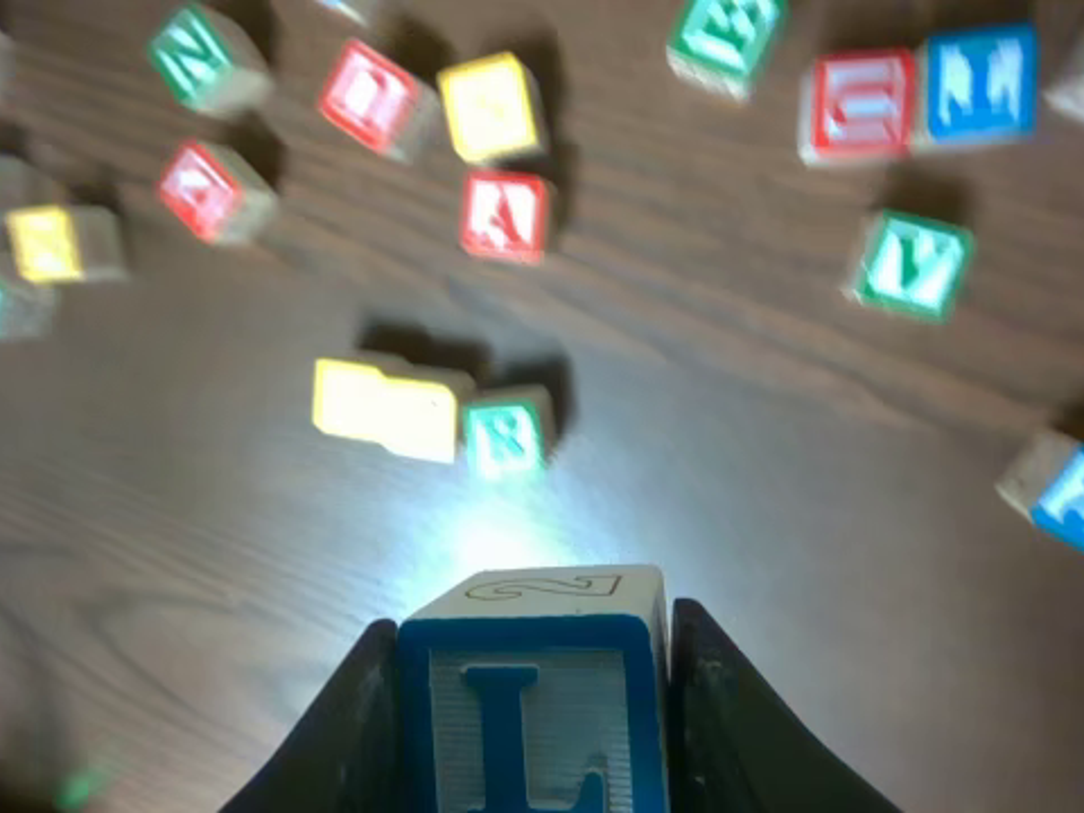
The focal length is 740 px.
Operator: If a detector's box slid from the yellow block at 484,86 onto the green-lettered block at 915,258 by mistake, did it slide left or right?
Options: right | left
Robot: right
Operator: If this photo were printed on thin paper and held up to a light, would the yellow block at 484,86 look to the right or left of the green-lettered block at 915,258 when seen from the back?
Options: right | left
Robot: right
